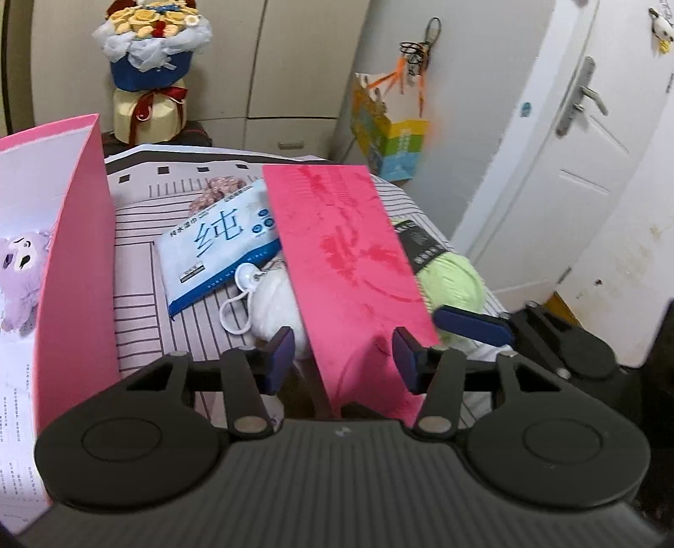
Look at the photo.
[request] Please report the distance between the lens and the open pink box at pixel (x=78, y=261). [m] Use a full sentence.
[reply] The camera sees the open pink box at pixel (x=78, y=261) at a depth of 0.12m.
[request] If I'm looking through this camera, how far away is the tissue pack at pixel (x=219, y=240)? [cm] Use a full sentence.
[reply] Seen from the camera, the tissue pack at pixel (x=219, y=240) lies at a depth of 22cm.
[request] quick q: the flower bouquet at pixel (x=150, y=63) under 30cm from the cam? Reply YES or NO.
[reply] NO.
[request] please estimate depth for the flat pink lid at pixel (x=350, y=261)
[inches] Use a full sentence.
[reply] The flat pink lid at pixel (x=350, y=261) lies at roughly 8in from the camera.
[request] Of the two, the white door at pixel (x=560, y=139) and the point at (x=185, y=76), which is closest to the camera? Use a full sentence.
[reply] Out of the white door at pixel (x=560, y=139) and the point at (x=185, y=76), closest to the camera is the white door at pixel (x=560, y=139).
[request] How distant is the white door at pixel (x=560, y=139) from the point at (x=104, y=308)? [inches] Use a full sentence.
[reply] A string stretched from the point at (x=104, y=308) to the white door at pixel (x=560, y=139) would measure 35in.
